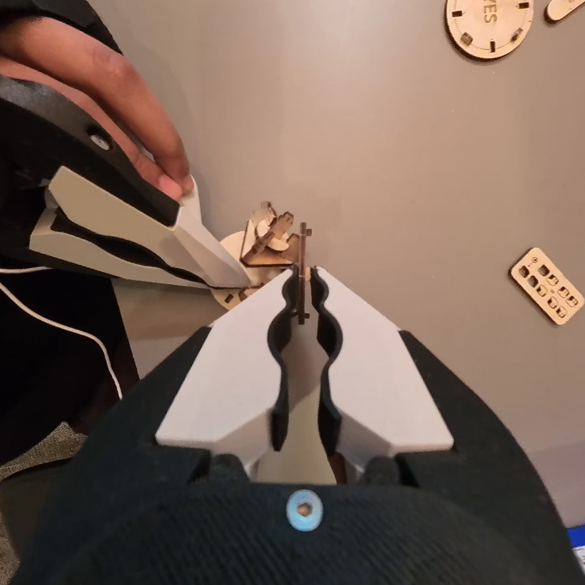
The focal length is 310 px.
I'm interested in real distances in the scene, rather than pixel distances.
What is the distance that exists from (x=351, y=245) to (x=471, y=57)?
0.443 feet

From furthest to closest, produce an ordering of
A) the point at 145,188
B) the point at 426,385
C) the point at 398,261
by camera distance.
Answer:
the point at 398,261, the point at 145,188, the point at 426,385

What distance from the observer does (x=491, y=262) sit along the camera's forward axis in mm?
199

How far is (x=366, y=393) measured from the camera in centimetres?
7.3

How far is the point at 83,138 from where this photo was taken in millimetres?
104

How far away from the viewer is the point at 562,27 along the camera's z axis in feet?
0.603

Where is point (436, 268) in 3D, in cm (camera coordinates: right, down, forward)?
(9.6, -1.6, 20.0)

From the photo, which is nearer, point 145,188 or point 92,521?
point 92,521

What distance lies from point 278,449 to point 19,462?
1308 millimetres

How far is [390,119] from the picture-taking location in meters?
0.191

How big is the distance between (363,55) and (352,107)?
0.030 metres

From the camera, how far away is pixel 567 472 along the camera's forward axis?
213mm

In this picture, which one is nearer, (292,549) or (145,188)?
(292,549)

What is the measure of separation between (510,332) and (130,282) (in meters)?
0.254

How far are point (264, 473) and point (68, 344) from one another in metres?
0.174

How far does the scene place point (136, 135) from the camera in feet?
0.458

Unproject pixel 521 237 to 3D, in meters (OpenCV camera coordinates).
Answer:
(0.152, -0.036, 0.197)

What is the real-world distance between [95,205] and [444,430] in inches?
5.52

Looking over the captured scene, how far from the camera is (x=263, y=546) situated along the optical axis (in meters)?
0.045

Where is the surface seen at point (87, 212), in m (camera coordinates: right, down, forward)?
(-0.081, -0.032, 0.128)

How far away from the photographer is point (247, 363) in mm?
83

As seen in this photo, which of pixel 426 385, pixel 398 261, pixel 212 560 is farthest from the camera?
pixel 398 261
